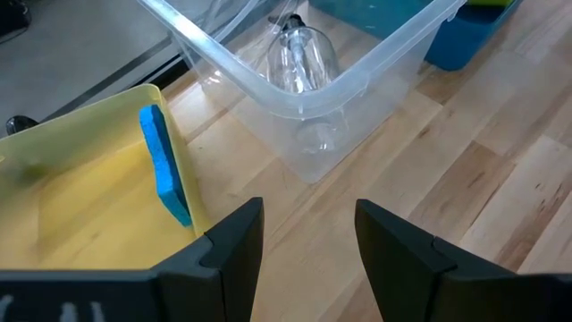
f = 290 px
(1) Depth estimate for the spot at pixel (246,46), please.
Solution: Close to 376 mm.
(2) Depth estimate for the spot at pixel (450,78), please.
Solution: Close to 331 mm.
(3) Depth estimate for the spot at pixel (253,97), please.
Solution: Close to 164 mm.
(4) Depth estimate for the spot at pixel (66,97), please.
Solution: Close to 1626 mm.
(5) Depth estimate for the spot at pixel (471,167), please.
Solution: Close to 277 mm.
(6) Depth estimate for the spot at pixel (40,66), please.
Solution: Close to 1774 mm.
